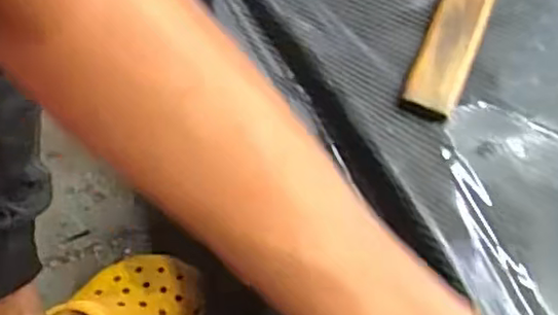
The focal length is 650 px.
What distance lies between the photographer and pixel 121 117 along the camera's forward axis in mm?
240

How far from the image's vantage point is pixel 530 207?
43.3 cm

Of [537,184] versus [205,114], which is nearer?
[205,114]

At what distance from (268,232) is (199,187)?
31 mm

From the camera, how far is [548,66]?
1.636ft

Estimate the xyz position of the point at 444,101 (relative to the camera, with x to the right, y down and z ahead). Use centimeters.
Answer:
(11.8, -4.0, 46.9)

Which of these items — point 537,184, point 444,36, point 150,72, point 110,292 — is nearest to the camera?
point 150,72

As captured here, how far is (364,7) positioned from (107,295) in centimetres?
38.4

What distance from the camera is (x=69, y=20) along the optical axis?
0.738 feet

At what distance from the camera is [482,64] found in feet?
1.639

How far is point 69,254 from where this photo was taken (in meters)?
0.745

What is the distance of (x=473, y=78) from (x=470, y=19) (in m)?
0.047

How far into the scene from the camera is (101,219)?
29.91 inches

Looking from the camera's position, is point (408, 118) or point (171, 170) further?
point (408, 118)

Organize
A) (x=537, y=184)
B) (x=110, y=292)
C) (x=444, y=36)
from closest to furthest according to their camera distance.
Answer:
(x=537, y=184) < (x=444, y=36) < (x=110, y=292)

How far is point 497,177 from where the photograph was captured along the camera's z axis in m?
0.446

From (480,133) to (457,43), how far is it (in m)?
0.073

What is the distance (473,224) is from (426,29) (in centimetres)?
16.1

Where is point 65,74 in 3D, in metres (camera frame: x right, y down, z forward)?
(-0.078, -0.030, 0.238)

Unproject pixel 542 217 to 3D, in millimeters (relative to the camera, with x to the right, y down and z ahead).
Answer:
(170, 39, 429)

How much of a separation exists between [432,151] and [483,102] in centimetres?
6.3

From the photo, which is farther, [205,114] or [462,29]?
[462,29]

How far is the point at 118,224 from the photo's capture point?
0.755 metres
